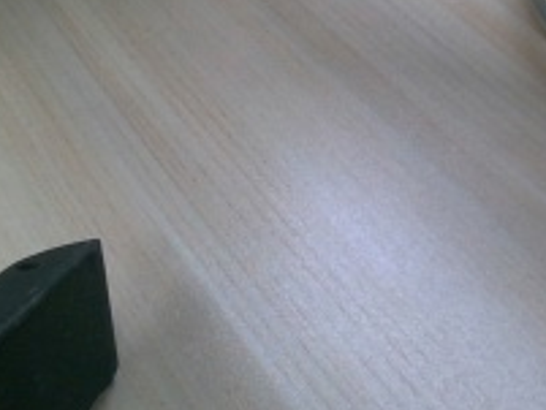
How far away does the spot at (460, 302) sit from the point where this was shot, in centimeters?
12.9 cm
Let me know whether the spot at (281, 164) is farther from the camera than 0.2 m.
no
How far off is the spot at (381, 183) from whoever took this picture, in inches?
5.8 in
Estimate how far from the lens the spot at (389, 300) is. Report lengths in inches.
5.2 in
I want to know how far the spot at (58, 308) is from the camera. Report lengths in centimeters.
8.5 cm
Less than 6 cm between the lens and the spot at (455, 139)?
no
